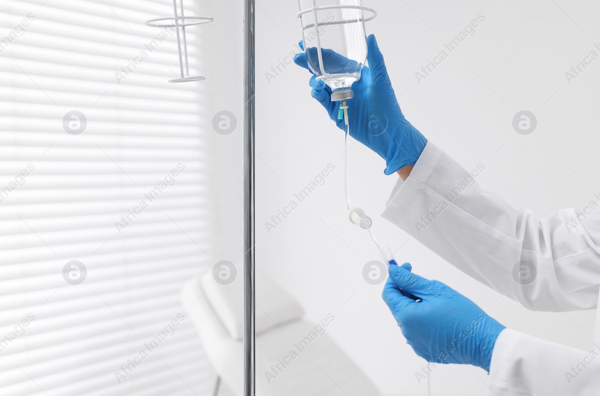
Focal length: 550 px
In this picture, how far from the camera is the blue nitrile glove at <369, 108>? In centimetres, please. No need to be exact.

67 centimetres

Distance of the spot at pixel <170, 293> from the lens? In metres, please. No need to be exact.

0.63 metres

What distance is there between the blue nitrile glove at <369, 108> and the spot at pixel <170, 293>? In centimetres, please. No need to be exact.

32 centimetres

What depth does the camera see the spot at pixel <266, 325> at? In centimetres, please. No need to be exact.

89 centimetres

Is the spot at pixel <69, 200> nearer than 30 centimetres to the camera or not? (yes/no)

no

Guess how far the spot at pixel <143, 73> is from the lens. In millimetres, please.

608 millimetres

